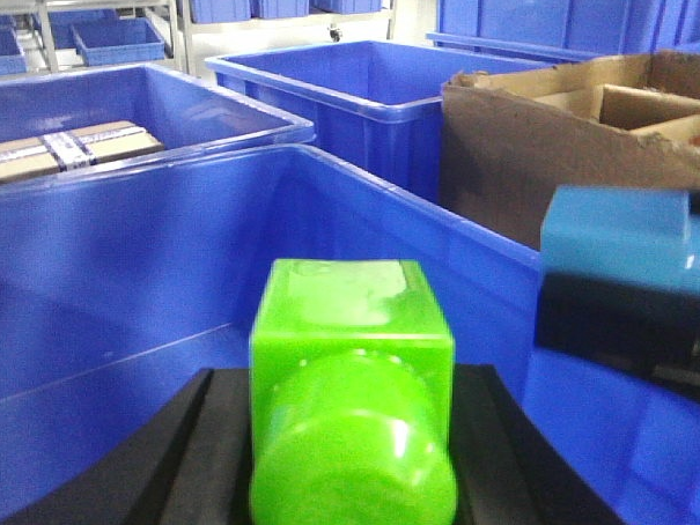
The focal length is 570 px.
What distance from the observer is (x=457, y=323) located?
359mm

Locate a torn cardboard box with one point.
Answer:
(581,117)

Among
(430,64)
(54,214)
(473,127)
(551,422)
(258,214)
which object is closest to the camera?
(551,422)

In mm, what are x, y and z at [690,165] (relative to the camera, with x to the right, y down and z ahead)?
(217, -62, 370)

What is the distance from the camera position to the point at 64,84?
0.754 metres

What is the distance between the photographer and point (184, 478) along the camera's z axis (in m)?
0.084

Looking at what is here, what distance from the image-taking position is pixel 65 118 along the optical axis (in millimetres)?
765

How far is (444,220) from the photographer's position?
13.69 inches

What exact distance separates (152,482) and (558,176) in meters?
0.459

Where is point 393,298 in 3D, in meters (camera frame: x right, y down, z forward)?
(0.008, 0.006, 0.100)

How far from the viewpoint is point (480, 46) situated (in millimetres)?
1018

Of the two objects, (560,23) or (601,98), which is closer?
(601,98)

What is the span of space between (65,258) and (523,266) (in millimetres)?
312

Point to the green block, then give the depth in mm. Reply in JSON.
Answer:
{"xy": [352, 383], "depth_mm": 84}

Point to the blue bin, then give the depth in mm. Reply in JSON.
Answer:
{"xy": [130, 254], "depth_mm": 432}

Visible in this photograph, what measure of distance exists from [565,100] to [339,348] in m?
0.644

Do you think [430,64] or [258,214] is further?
[430,64]

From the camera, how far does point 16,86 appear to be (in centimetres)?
72.7

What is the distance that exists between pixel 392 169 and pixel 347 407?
0.548 meters

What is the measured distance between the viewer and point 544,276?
0.174m
